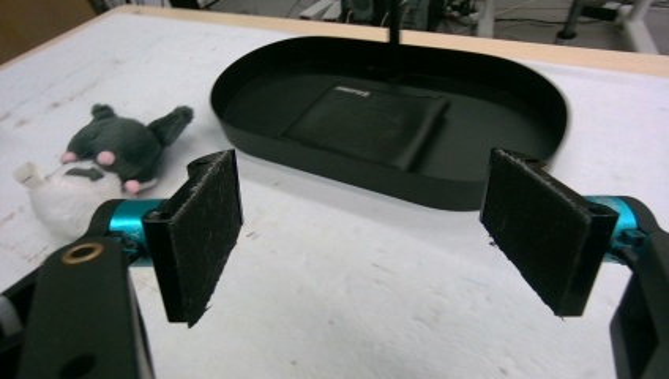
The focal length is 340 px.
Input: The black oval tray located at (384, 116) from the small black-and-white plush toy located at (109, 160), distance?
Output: About 20.5 cm.
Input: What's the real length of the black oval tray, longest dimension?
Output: About 29.0 cm.
